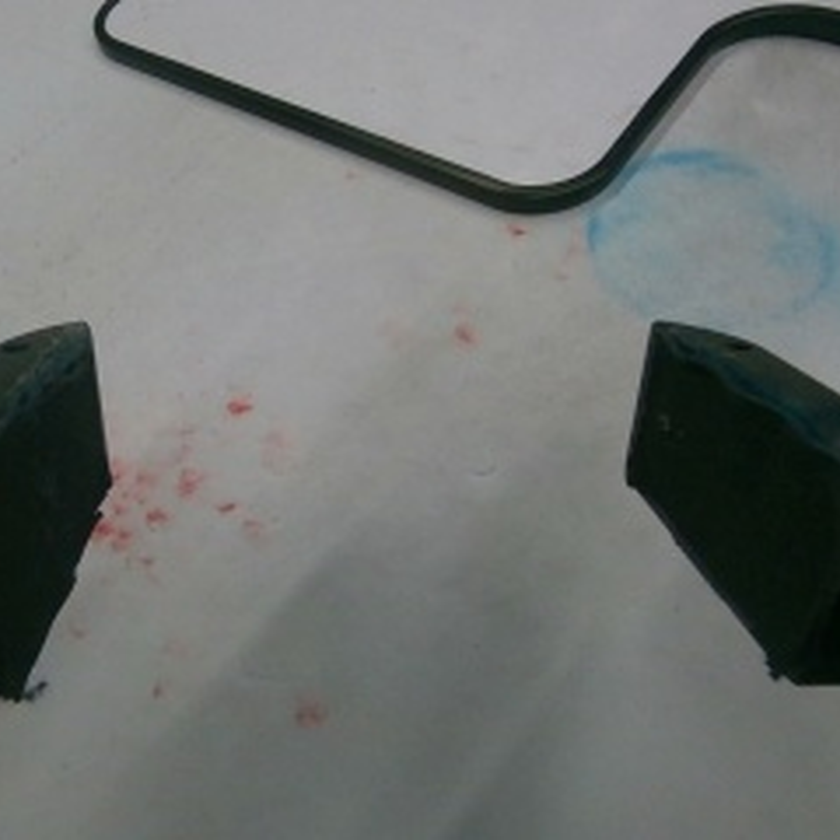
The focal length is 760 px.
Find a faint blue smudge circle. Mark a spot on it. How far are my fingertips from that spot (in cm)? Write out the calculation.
Where the fingertips would meet: pixel (362, 387), depth ≈ 10.8 cm
Faint blue smudge circle: pixel (712, 253), depth ≈ 14.9 cm
Ahead = object depth - fingertip depth = 14.9 - 10.8 = 4.1 cm
Right of the fingertips ≈ 7.1 cm
Down from the fingertips ≈ -2.8 cm
Distance = √(ahead² + right² + down²) = √(4.1² + 7.1² + (-2.8)²) = 8.7 cm
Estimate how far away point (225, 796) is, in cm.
11.2
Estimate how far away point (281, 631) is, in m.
0.12
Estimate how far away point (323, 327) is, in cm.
15.5
